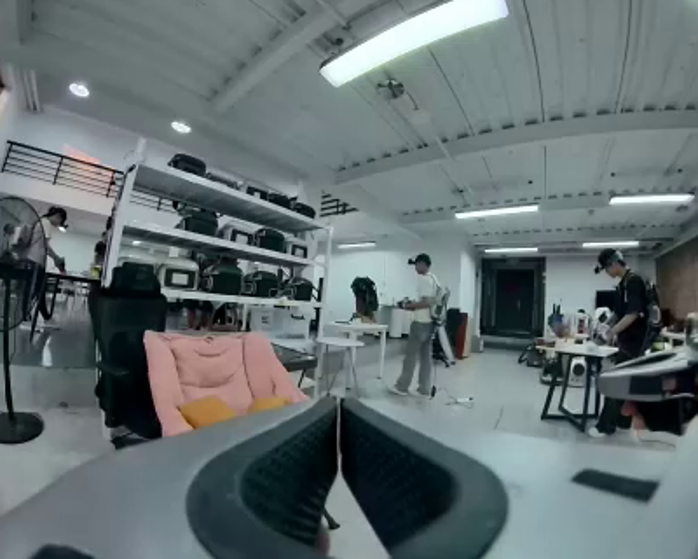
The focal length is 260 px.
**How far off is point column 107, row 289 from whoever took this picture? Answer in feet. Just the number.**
3.7

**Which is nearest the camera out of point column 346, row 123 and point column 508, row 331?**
point column 346, row 123

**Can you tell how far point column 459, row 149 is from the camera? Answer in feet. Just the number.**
8.4

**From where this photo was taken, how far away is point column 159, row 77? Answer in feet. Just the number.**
5.6

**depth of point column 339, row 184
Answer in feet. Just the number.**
11.7

